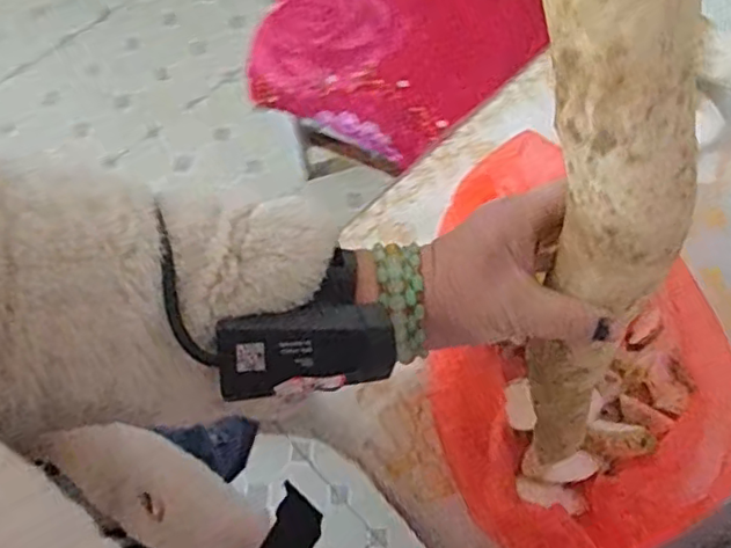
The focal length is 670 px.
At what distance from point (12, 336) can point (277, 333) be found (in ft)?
0.32

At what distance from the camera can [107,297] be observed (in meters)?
0.28

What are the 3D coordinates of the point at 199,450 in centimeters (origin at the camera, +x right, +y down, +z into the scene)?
(-10.9, 11.8, 48.6)

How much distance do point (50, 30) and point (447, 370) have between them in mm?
1468

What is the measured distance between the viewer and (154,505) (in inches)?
14.39

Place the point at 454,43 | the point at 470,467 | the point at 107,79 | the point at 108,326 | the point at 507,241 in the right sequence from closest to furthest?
the point at 108,326 → the point at 507,241 → the point at 470,467 → the point at 454,43 → the point at 107,79

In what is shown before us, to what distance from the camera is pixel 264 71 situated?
3.339ft

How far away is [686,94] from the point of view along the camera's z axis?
24.1cm

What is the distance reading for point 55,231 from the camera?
282mm

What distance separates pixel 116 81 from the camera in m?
1.58

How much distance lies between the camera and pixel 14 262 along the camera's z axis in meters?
0.28

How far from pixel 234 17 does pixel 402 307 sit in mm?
1428

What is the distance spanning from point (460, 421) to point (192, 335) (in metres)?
0.27

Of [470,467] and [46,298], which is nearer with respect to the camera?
[46,298]

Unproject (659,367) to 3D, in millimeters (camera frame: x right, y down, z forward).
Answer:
(250, 80, 545)

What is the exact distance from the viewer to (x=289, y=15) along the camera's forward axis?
3.402 ft

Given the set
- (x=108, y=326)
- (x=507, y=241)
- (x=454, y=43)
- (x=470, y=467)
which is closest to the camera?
(x=108, y=326)

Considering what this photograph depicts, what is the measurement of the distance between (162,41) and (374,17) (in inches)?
29.51

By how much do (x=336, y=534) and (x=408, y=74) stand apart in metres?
0.81

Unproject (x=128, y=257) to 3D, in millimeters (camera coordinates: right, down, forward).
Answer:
(-93, -7, 287)

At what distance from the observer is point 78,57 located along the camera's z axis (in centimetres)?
159.3

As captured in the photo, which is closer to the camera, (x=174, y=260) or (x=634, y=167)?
(x=634, y=167)

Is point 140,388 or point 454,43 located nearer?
point 140,388
